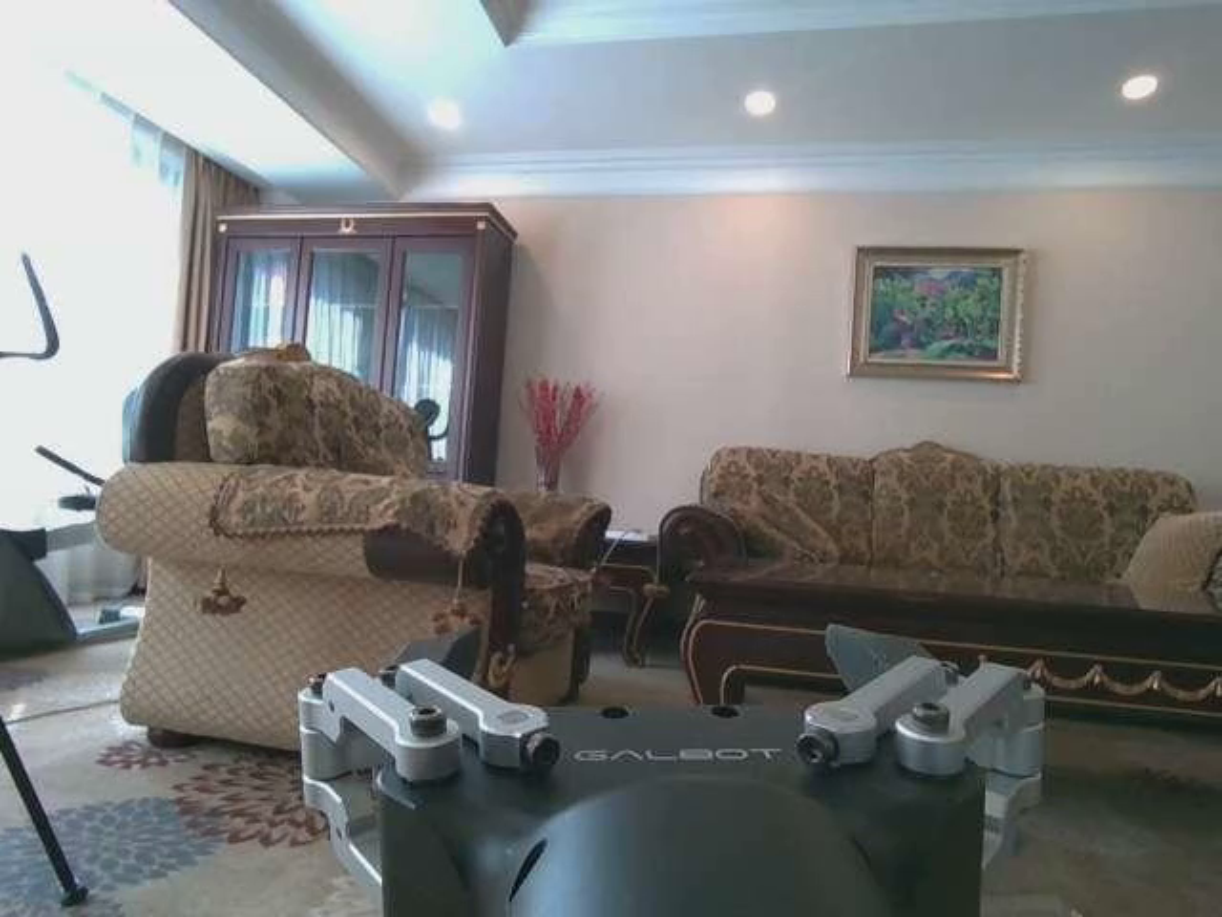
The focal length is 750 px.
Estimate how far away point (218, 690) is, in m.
1.669
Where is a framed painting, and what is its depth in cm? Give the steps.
Position in the image: (936, 312)
Edges: (853, 310), (1023, 315)
Apparent span = sqrt((1023 - 853)**2 + (315 - 310)**2) = 170 px
True span ~ 76.9 cm
Depth = focal length * true span / apparent span = 750 * 76.9 / 170 = 339.3 cm
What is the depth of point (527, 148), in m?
3.957
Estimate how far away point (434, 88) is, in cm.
344.4
